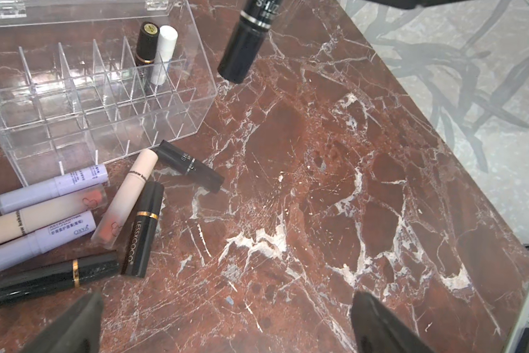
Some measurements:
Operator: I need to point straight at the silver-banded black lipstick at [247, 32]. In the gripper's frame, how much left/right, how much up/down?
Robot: right: 1.4 cm, up: 7.2 cm
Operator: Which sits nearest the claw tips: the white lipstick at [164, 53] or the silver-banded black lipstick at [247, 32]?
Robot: the silver-banded black lipstick
